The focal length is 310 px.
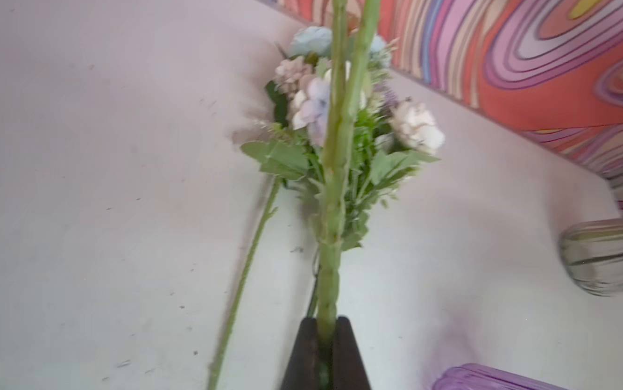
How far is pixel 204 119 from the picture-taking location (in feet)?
1.021

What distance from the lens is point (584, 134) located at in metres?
0.609

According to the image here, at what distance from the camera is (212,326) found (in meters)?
0.259

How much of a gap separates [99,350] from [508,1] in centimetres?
57.6

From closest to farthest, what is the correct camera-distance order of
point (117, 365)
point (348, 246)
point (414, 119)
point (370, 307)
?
point (117, 365) < point (414, 119) < point (348, 246) < point (370, 307)

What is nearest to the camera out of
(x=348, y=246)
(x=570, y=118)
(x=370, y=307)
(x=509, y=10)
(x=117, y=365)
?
(x=117, y=365)

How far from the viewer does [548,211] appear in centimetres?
52.9

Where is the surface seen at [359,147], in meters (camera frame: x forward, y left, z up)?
(0.281, -0.045, 0.042)

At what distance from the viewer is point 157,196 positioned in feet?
0.888

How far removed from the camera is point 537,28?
1.429ft

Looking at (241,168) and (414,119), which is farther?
(241,168)

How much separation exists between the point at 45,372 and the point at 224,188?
161 mm

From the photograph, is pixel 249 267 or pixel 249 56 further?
pixel 249 56

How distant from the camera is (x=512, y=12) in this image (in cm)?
42.0

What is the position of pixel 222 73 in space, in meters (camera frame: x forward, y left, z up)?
(0.338, 0.098, 0.126)

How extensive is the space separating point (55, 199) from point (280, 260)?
0.588 ft

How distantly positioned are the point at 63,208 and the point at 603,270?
0.654 m

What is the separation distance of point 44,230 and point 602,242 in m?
0.654

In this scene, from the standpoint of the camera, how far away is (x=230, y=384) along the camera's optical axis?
252mm

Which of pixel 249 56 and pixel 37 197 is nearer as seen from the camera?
pixel 37 197

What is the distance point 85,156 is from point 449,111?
49.4cm

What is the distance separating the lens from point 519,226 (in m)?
0.478

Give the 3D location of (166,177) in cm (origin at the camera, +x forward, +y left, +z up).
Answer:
(27.9, 12.5, 1.5)
